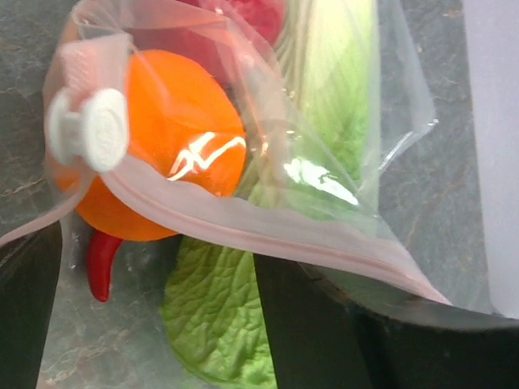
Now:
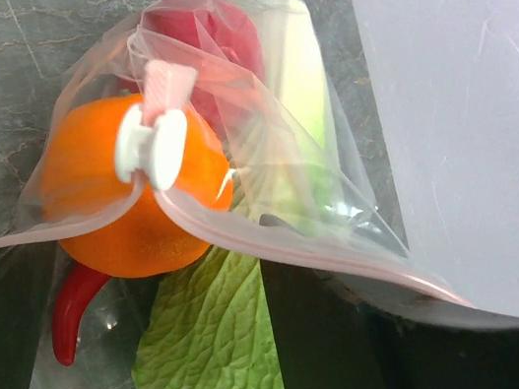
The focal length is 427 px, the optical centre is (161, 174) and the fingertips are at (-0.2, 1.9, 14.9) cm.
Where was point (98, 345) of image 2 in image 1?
[135, 280]
